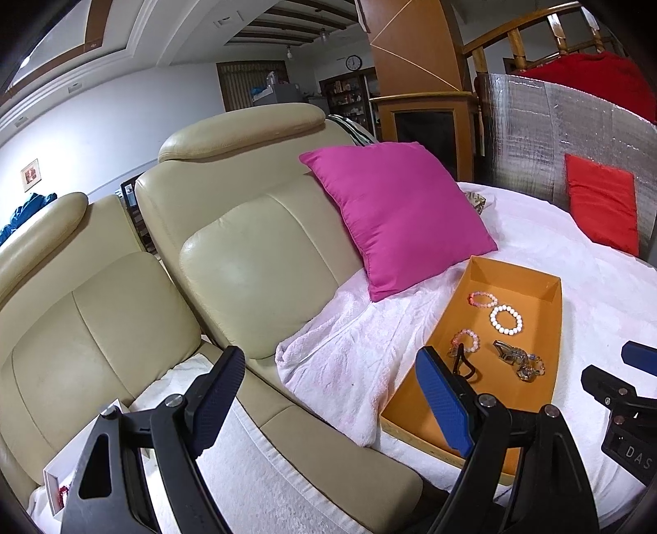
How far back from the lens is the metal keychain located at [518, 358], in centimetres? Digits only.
27.6
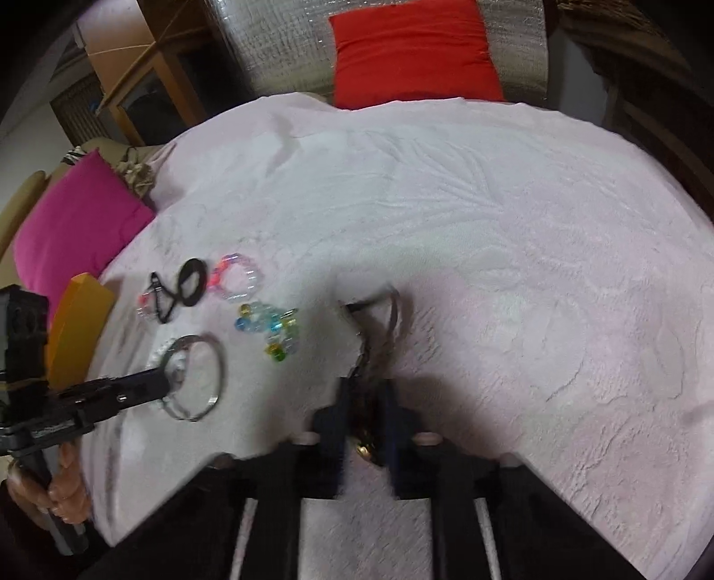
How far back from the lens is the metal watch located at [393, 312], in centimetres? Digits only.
15.2
